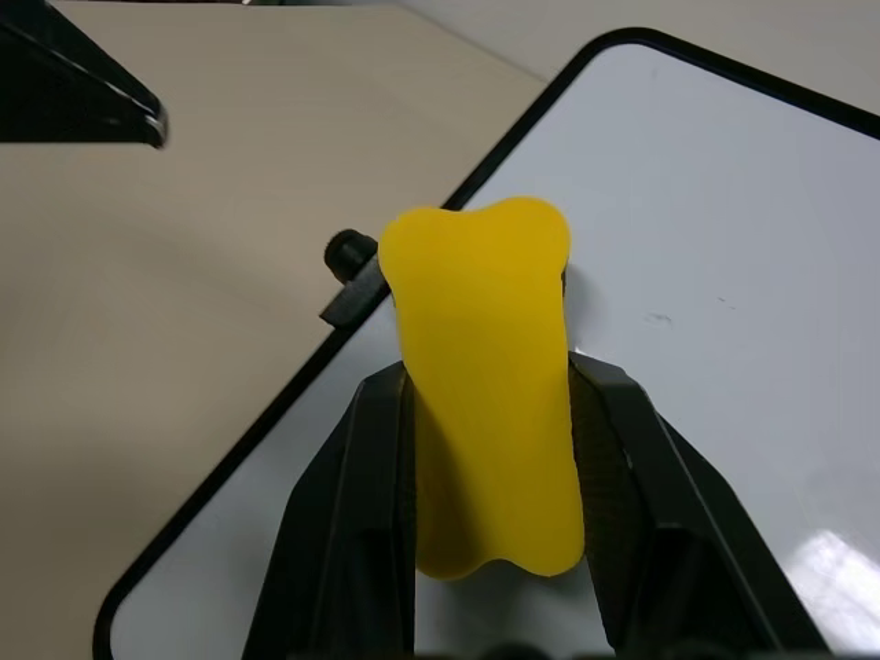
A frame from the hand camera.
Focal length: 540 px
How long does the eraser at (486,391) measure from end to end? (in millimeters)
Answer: Estimated 62 mm.
